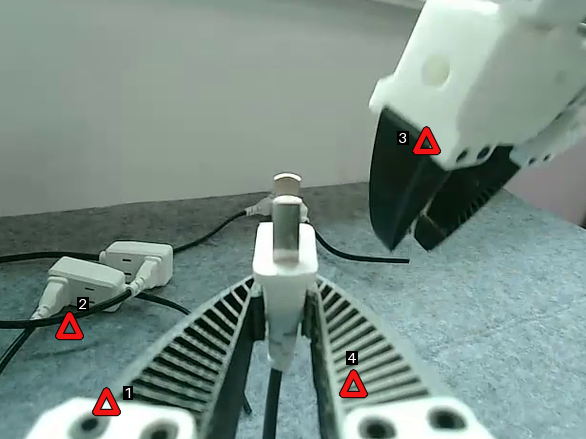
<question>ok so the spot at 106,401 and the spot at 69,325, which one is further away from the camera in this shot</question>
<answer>The spot at 69,325.</answer>
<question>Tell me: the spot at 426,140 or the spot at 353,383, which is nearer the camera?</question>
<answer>The spot at 353,383.</answer>
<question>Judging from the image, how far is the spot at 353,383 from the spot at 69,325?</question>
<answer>282mm.</answer>
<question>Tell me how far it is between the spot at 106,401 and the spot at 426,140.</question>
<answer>111mm.</answer>
